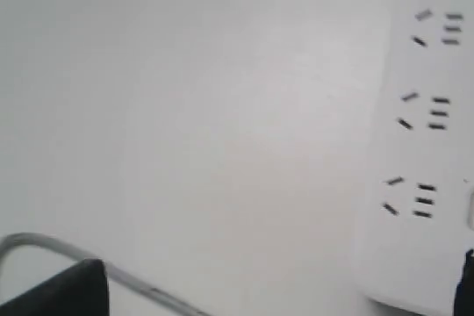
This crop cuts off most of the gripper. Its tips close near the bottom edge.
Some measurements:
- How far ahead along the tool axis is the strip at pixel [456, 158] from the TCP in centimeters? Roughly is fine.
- About 9 centimetres.
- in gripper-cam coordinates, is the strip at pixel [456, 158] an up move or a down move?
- Up.
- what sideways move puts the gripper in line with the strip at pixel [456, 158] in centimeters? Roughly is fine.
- Right by 8 centimetres.
